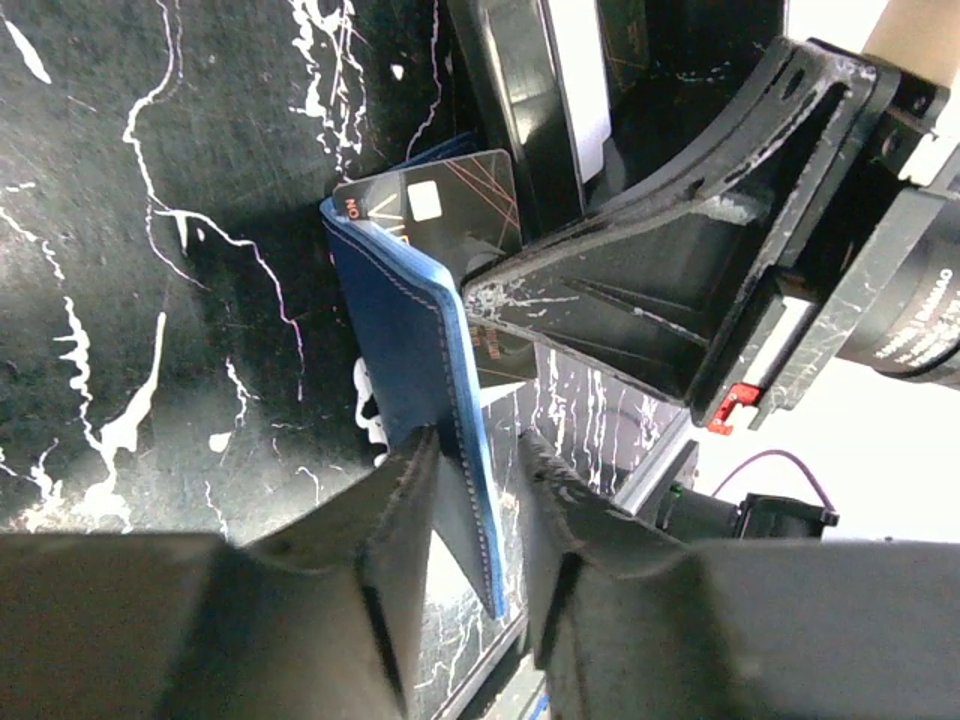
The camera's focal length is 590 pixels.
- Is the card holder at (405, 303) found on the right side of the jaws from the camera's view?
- No
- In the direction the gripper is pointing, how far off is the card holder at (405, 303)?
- Approximately 1.7 cm
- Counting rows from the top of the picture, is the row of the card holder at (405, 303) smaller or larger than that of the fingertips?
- Smaller
